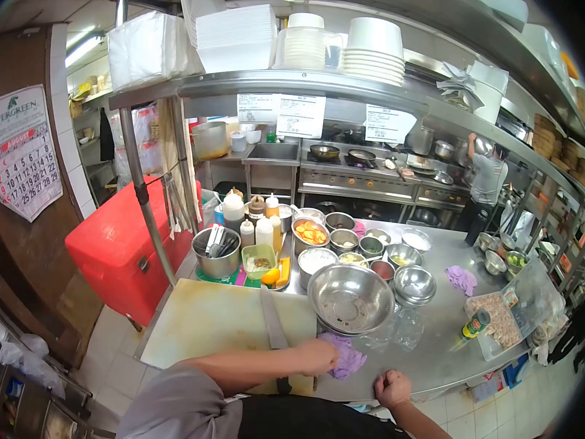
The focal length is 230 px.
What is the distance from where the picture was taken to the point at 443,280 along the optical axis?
0.806 meters

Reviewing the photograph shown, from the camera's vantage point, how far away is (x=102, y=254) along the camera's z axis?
0.608 m

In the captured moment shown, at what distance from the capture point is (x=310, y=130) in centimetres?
37.1

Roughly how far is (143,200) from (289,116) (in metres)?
0.432

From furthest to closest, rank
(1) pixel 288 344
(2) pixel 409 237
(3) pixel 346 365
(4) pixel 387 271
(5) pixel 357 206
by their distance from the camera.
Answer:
1. (5) pixel 357 206
2. (2) pixel 409 237
3. (4) pixel 387 271
4. (1) pixel 288 344
5. (3) pixel 346 365

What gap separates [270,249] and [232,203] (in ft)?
0.708

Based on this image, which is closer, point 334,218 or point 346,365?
point 346,365

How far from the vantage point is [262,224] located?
798 mm

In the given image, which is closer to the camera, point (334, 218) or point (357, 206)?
point (334, 218)

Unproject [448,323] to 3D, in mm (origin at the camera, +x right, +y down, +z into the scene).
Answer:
(601, 380, 632)

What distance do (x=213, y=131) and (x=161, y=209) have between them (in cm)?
106.8

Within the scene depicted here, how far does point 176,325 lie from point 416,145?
2545 mm

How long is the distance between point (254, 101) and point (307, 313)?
23.25 inches

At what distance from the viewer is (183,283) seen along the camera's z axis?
688mm

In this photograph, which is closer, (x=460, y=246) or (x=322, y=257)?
(x=322, y=257)

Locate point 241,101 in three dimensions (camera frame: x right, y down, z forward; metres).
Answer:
(-0.086, -0.209, 0.349)

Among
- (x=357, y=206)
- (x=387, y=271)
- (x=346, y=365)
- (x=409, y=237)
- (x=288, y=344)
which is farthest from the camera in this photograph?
(x=357, y=206)

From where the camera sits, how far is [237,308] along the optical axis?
623 mm

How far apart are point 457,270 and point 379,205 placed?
1513mm

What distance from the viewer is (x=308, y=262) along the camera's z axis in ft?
2.603

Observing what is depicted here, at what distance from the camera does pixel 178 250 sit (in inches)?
35.79

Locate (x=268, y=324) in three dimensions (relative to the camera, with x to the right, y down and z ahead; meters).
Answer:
(-0.064, 0.302, 0.596)

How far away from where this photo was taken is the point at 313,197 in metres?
2.236
